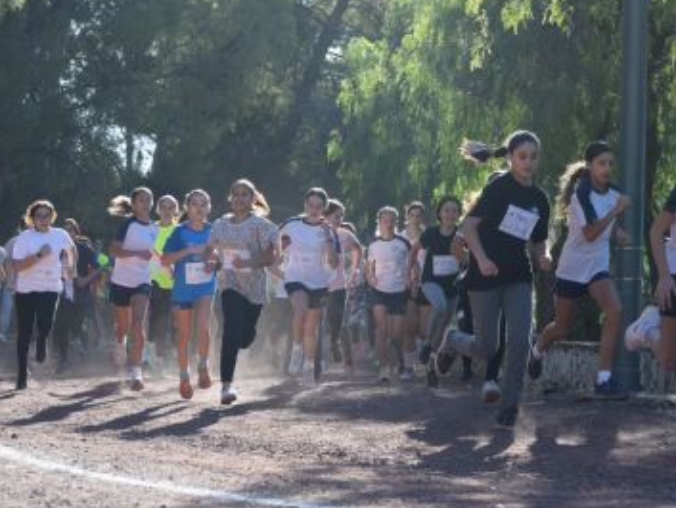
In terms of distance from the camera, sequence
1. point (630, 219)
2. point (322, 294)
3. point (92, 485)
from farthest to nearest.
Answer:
point (322, 294) > point (630, 219) > point (92, 485)

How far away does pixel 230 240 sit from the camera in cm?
1533

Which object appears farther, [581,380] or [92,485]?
[581,380]

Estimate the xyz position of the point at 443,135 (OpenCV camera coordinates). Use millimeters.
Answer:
(1367, -1541, 25143)

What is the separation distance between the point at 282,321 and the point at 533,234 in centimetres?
1171

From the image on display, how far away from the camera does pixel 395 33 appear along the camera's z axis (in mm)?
41168

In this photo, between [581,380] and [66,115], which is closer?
[581,380]

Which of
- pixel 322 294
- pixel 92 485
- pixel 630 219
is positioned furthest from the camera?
pixel 322 294

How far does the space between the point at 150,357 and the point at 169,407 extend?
625cm

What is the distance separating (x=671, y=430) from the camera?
12860mm

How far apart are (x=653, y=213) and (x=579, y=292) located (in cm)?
827

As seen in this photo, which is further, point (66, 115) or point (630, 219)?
point (66, 115)

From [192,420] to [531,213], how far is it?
300 cm

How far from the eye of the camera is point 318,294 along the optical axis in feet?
60.9

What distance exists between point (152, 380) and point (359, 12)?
41.4 metres

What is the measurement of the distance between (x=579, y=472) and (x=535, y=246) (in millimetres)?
2649

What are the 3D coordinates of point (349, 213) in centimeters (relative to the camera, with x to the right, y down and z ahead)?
(25, -88, 4220)

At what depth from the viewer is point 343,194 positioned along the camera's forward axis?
42.6 meters

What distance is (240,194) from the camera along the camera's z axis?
50.8 ft

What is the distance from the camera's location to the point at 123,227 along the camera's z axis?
19121 millimetres

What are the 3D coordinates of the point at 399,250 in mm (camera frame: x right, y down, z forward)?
(620, -39, 19593)

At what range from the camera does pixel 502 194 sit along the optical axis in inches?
484

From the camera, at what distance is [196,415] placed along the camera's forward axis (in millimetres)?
14230
